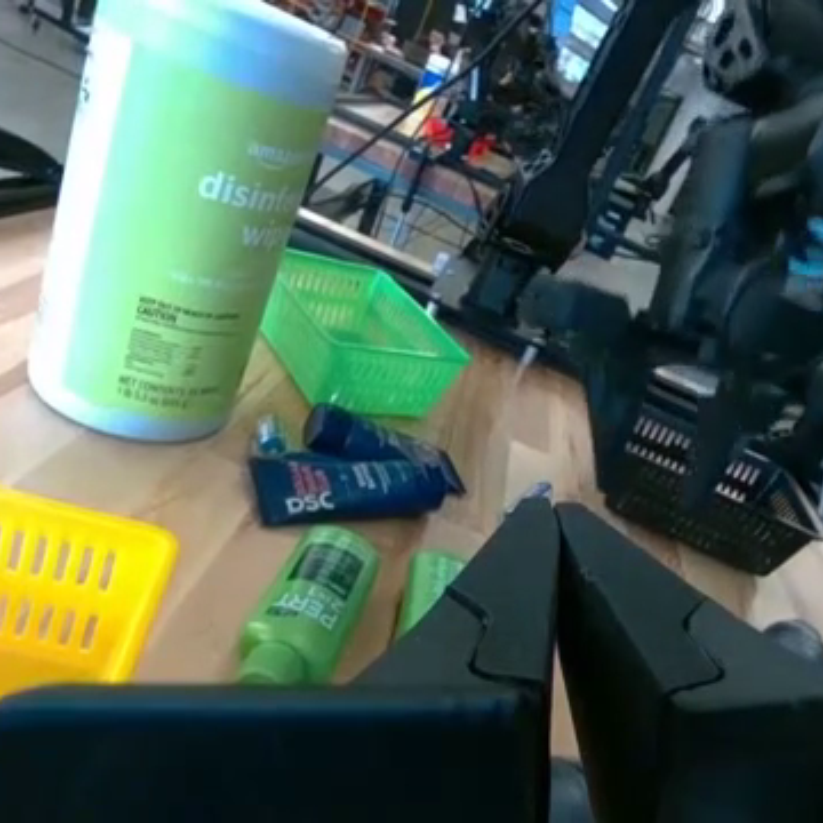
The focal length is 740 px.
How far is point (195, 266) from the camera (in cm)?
34.4
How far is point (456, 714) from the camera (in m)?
0.035
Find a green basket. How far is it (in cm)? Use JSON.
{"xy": [369, 355], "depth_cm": 48.1}
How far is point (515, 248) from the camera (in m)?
0.736
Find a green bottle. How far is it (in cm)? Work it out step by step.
Position in the image: (307, 613)
Opposite edges: (266, 592), (350, 633)
Span in the image = √((350 - 266)² + (633 - 592)²) = 93 px
Physical span ≈ 3.8 cm
Distance from the camera = focal length · physical span / span in the image = 740 · 3.8 / 93 = 30.2 cm
